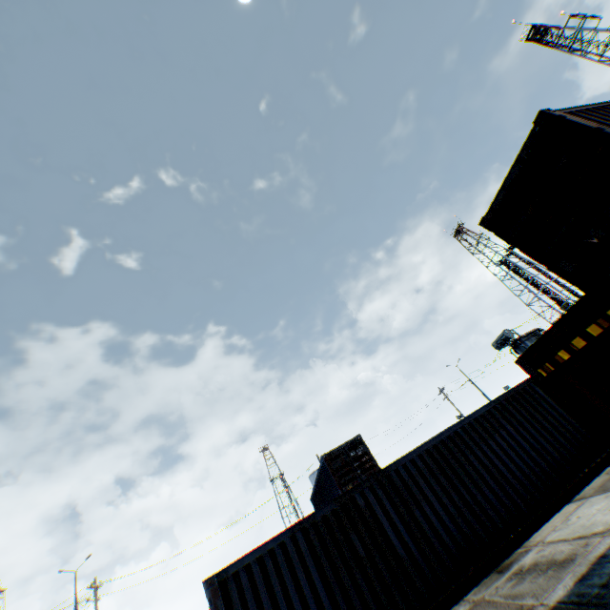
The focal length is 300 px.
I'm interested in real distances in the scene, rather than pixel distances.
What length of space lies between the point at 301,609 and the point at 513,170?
1084cm

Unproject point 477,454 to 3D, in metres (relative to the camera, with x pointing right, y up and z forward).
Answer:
(5.13, -4.45, 9.10)

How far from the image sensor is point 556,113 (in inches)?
232

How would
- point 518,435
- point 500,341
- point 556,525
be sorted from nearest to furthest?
point 556,525, point 518,435, point 500,341

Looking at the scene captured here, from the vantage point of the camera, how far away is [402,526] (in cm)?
783

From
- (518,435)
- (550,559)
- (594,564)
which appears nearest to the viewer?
(594,564)

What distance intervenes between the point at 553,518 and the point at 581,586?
4217 mm

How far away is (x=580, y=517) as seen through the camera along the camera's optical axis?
690 centimetres

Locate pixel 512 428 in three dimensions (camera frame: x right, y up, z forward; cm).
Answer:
(660, -393, 970)

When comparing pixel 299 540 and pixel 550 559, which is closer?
pixel 550 559

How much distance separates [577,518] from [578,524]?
0.41 m

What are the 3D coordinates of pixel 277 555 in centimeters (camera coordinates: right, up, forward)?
(-65, -602, 734)

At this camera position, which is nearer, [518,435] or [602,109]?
[602,109]

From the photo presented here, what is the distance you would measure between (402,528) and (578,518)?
389 cm

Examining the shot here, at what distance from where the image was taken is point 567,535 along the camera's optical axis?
6484 millimetres

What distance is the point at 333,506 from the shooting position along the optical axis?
8039 mm

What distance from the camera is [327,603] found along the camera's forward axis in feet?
22.4

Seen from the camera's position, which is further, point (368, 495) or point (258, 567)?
point (368, 495)

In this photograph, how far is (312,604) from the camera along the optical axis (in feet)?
22.3

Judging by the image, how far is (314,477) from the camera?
5125 centimetres

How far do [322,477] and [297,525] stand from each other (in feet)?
41.9

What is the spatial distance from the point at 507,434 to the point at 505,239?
6.22 m

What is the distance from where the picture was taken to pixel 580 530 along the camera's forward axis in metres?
6.29
